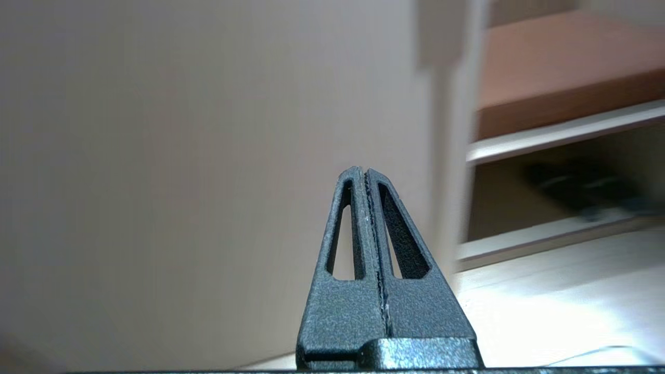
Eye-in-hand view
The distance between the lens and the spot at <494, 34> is 96.7 cm.
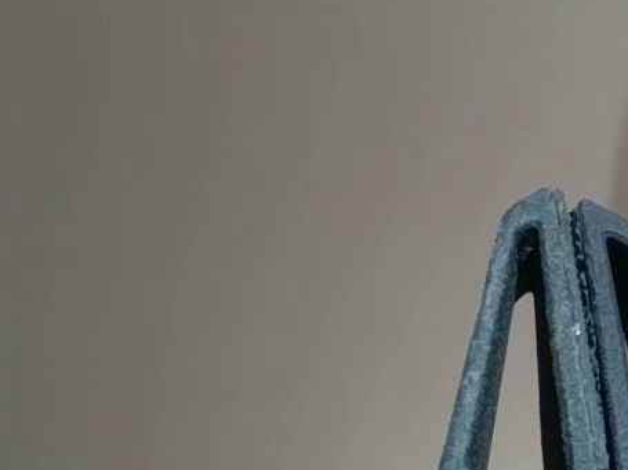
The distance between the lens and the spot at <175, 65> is 52.3 cm.
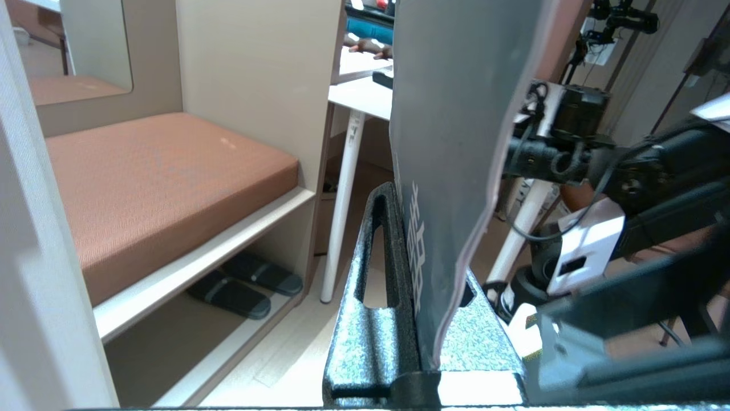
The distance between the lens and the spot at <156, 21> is 92.4 cm.
